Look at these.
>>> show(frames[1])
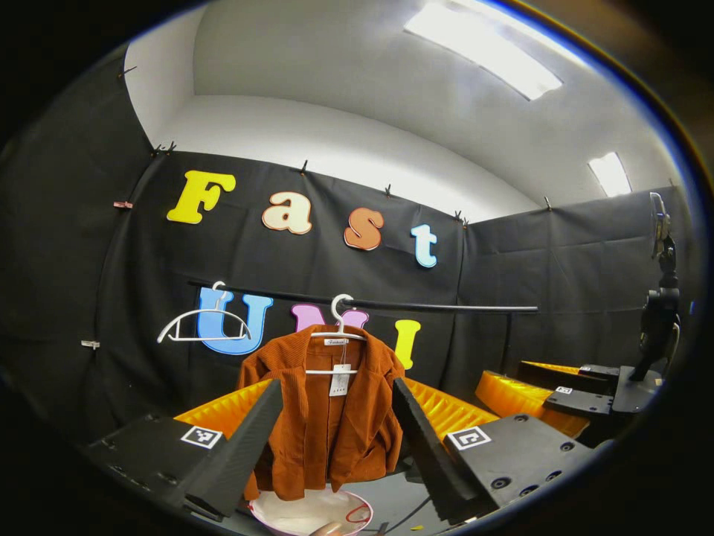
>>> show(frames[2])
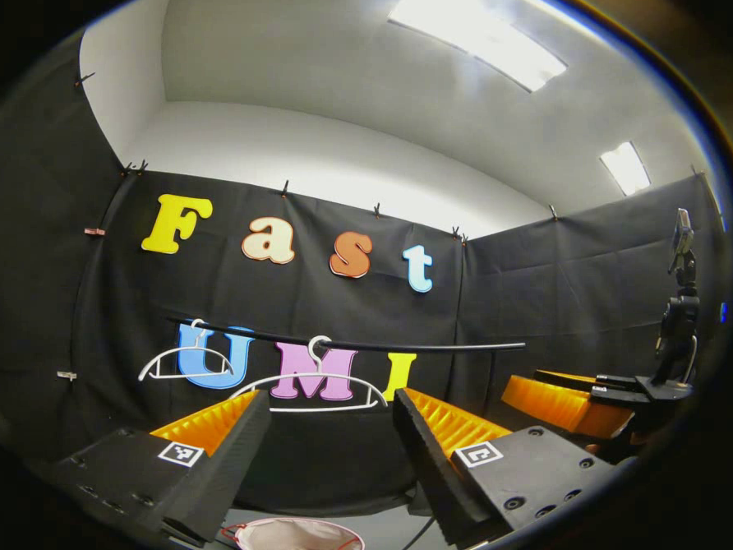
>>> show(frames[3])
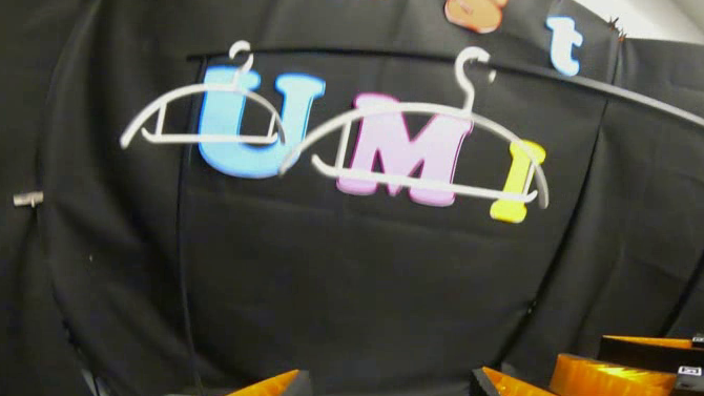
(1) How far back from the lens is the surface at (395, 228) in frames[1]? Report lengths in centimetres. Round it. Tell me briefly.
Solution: Roughly 126 centimeters.
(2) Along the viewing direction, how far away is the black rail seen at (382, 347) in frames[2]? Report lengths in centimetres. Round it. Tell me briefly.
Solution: Looks like 49 centimeters.
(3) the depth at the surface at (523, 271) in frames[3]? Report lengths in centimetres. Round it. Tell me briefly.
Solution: 97 centimeters or so.
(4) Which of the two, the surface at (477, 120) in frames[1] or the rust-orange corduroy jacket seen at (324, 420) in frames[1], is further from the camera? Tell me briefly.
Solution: The surface at (477, 120) in frames[1] is farther.
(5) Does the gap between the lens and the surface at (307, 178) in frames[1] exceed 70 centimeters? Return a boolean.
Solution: True
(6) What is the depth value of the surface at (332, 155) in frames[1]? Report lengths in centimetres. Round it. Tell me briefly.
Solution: Roughly 177 centimeters.
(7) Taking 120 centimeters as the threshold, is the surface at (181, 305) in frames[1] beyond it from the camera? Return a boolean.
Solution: False
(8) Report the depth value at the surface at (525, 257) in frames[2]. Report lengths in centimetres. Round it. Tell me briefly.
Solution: It's roughly 105 centimeters from the lens.
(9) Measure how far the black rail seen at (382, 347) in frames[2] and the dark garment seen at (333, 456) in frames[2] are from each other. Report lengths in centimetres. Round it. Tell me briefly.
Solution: My estimate is 87 centimeters.
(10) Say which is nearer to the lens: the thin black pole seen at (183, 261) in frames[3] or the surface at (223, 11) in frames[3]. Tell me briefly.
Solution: The thin black pole seen at (183, 261) in frames[3] is the nearer one.
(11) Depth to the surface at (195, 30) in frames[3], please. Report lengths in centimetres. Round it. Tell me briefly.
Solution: It's about 75 centimeters away.
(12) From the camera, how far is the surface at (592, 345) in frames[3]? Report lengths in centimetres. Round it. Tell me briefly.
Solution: Maybe 73 centimeters.
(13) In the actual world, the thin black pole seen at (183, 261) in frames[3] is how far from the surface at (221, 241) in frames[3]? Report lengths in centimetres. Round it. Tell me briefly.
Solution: It's about 25 centimeters.
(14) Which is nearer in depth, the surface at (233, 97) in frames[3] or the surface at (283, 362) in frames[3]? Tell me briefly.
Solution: The surface at (233, 97) in frames[3], it seems.
